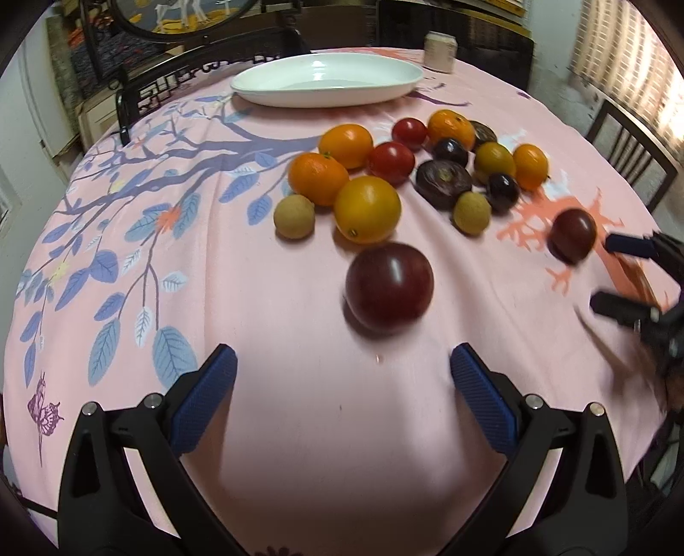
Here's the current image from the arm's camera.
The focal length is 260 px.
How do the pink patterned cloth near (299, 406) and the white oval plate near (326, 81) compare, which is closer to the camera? Closer: the pink patterned cloth
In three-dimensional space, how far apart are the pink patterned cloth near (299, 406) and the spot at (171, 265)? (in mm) I'd say 114 mm.
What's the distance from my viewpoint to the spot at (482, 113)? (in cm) Around 27.0 cm.
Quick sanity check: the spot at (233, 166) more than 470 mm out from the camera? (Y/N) N.
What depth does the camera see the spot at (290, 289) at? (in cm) It's roughly 13.2 cm from the lens.
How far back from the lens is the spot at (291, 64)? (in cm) 33.0 cm.
